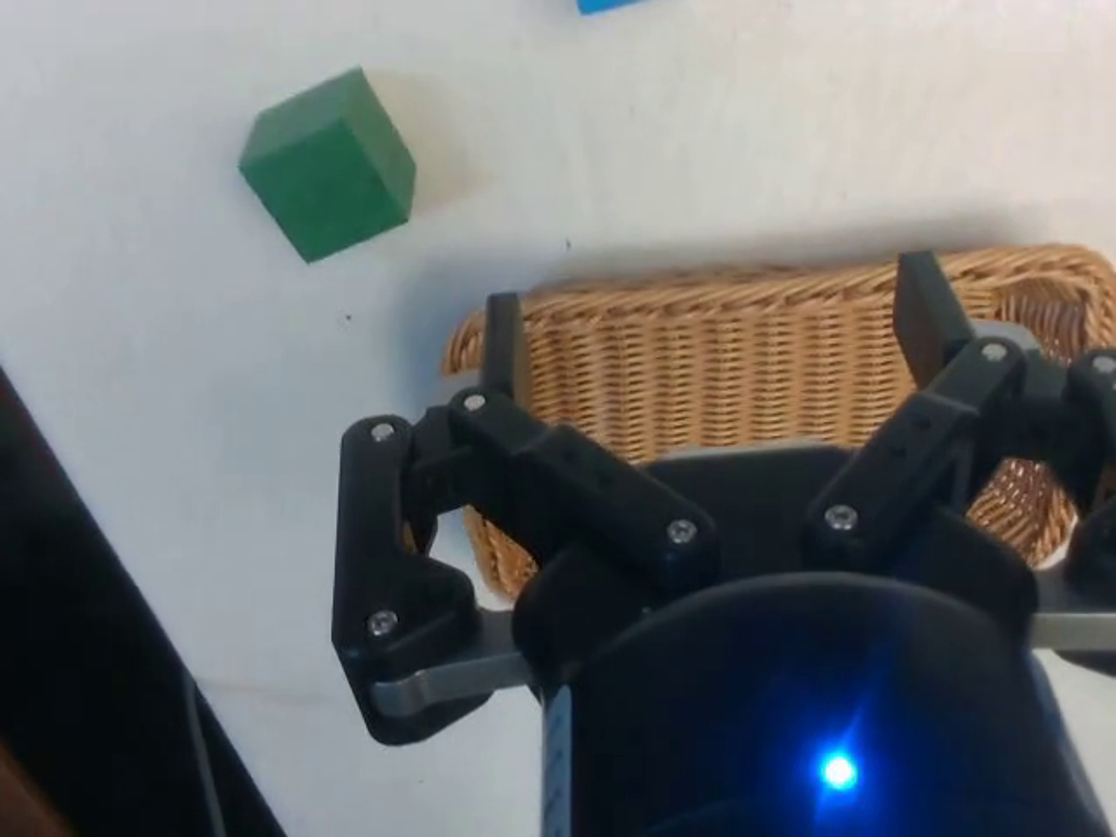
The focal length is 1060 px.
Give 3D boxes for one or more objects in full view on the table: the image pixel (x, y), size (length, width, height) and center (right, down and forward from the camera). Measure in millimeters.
- green cube: [328, 163]; [51, 51, 52]; [-92, -108, 442] mm

